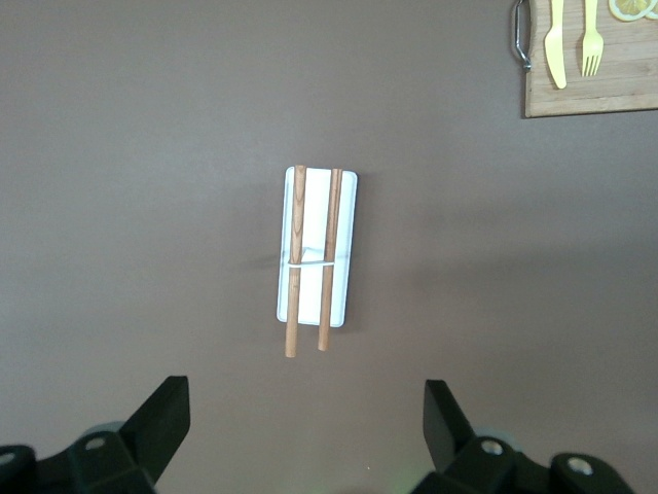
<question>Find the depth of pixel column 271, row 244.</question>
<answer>Around 61.9 centimeters.</answer>
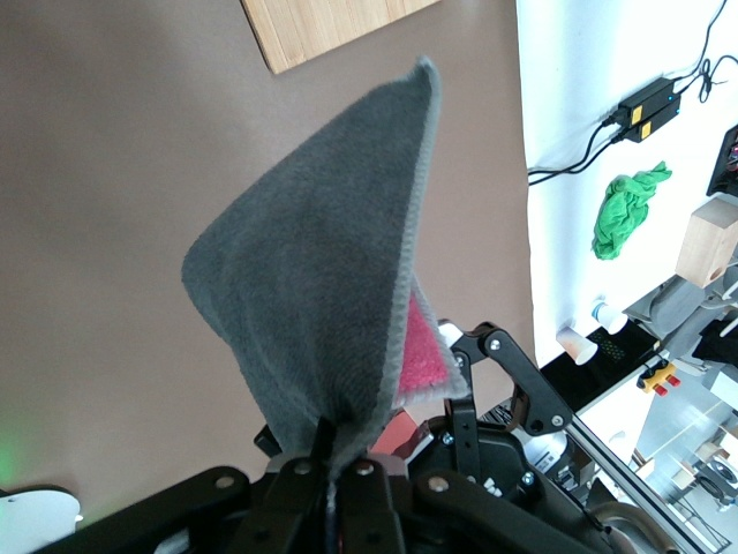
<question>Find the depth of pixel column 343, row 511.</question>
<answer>Around 9.6 centimeters.</answer>
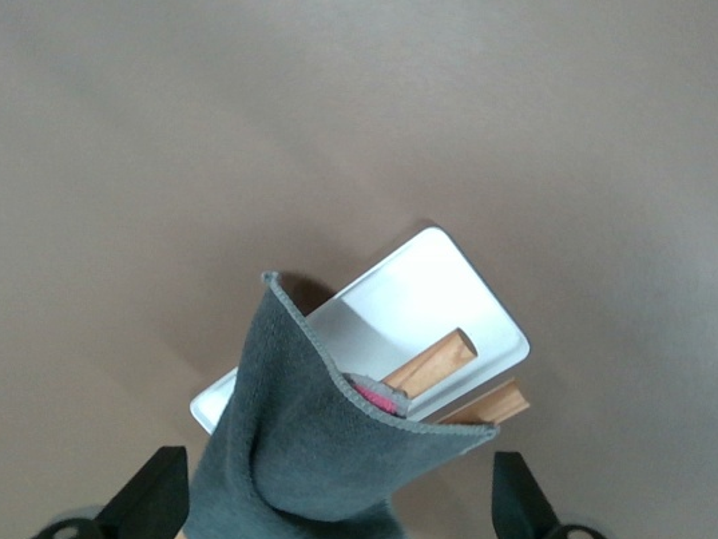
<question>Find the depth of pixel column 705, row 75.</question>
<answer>Around 27.8 centimeters.</answer>
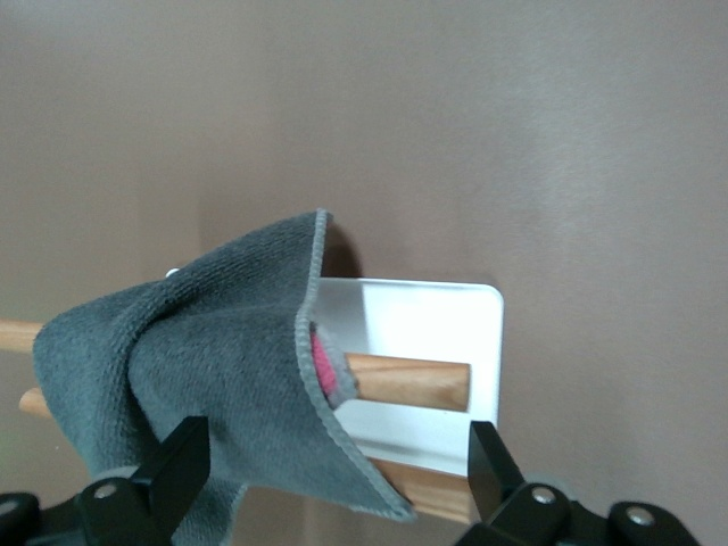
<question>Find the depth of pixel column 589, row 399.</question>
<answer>Around 23.4 centimeters.</answer>
